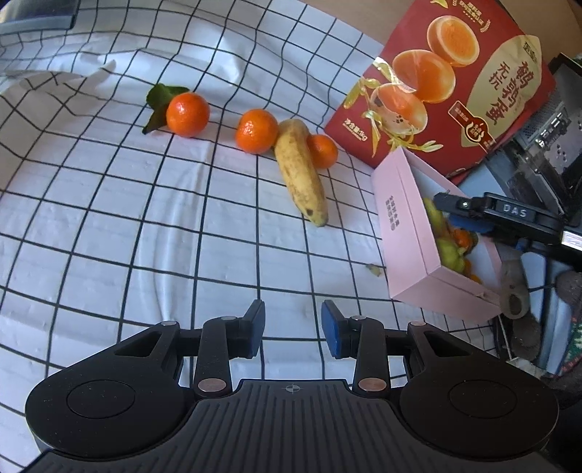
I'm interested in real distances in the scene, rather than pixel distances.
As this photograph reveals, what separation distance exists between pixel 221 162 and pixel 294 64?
0.209m

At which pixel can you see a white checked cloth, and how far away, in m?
[109, 226], 0.168 m

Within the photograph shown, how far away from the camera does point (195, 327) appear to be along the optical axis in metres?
0.162

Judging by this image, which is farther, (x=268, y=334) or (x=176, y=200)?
(x=176, y=200)

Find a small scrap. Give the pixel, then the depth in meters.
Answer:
[375,269], 0.266 meters

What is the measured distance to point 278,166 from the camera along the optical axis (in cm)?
29.3

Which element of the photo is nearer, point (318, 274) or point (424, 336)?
point (424, 336)

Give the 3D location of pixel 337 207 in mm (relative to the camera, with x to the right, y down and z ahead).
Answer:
(51, -36, 299)

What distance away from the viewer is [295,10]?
0.275 metres

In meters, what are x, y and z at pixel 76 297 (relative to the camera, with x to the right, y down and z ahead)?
(-0.137, 0.037, 0.131)

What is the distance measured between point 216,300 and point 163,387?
0.125 metres

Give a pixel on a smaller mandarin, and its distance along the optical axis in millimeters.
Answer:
[324, 151], 293 millimeters

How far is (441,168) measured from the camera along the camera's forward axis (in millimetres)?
367

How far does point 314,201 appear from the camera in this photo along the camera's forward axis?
0.813 feet

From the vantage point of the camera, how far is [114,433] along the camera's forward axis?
38 millimetres

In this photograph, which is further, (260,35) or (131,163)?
(260,35)

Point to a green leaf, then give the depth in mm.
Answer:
(158,110), 231 mm

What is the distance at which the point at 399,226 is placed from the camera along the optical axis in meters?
0.280

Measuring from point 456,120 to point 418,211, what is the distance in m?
0.179

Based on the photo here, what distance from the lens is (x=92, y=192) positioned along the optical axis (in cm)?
17.3

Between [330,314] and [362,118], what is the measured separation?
32.0 cm
